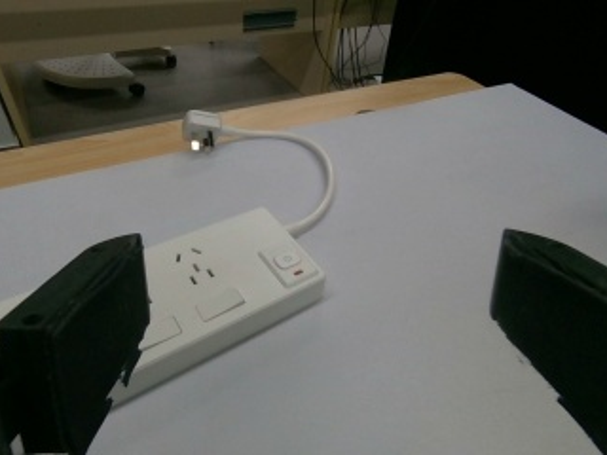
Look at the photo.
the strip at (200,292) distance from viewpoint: 27 centimeters.
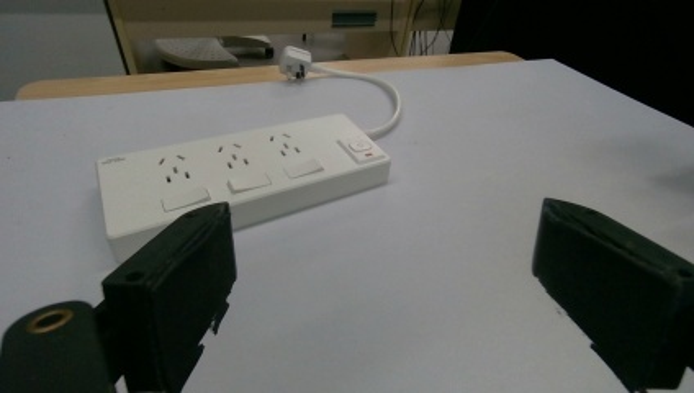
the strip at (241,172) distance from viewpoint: 27 centimeters.
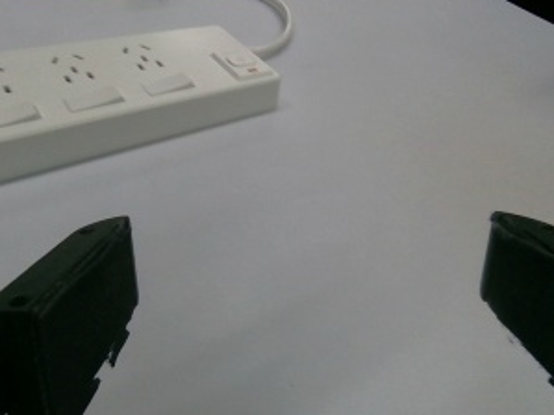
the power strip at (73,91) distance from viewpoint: 22 centimeters.
